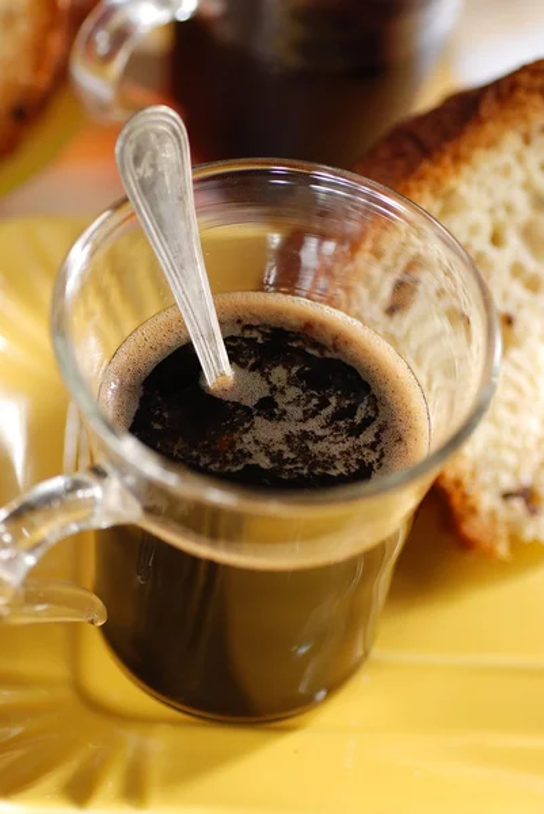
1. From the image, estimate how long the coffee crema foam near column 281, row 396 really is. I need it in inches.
Somewhere around 2.0 in.
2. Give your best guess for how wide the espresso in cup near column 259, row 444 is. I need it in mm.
Close to 48 mm.
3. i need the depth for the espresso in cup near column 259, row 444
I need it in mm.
The camera is 253 mm from the espresso in cup near column 259, row 444.
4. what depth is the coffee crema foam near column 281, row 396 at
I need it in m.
Roughly 0.260 m.
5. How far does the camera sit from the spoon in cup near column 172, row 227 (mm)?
253 mm from the camera.
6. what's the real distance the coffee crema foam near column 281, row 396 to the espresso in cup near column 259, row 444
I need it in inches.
Somewhere around 0.4 in.
